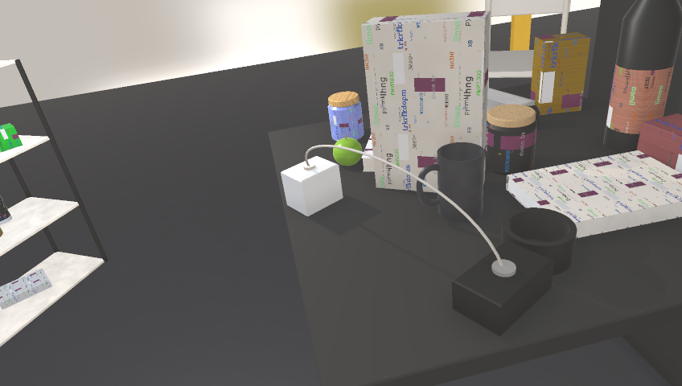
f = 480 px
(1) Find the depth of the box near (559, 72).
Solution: Depth: 104.0 cm.
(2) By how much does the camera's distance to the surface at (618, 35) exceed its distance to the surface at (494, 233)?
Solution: The surface at (618, 35) sits 48.9 cm further back.
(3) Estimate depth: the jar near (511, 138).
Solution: It's roughly 82.2 cm from the lens.
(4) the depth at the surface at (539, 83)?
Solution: Looks like 106.7 cm.
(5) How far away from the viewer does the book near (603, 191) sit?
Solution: Close to 72.6 cm.
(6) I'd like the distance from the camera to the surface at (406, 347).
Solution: It's about 54.3 cm away.
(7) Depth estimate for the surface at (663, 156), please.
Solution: The camera is 80.9 cm from the surface at (663, 156).
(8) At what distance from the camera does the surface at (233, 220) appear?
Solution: It's about 229.0 cm away.
